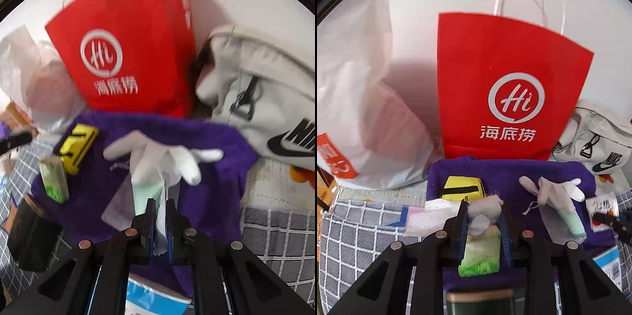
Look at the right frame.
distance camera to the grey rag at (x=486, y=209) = 10.9 centimetres.
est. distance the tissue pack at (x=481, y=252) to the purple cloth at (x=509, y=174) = 16.3 centimetres.
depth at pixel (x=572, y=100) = 19.5 centimetres.
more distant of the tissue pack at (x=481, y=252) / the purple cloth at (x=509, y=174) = The purple cloth.
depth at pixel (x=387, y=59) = 12.8 centimetres.
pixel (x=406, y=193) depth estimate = 24.9 centimetres.
